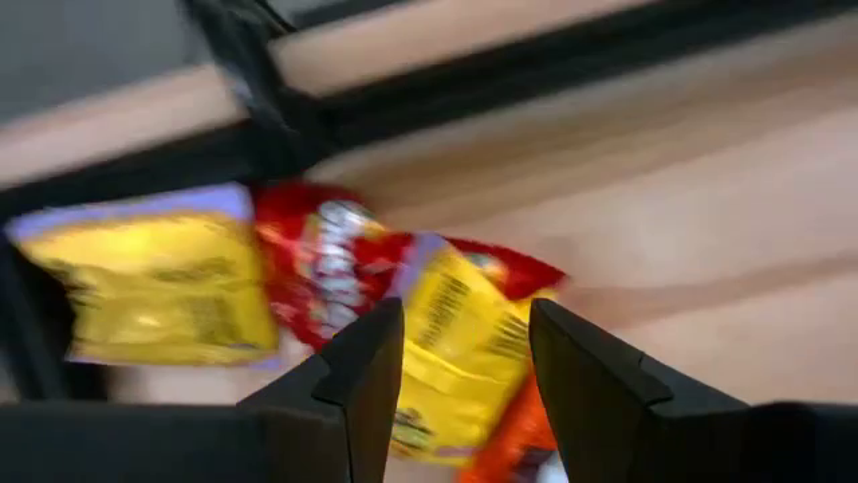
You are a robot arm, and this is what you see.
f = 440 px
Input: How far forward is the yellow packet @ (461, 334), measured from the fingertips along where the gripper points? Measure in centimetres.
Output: Still 1.9 centimetres.
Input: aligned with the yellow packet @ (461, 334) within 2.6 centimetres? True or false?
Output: True
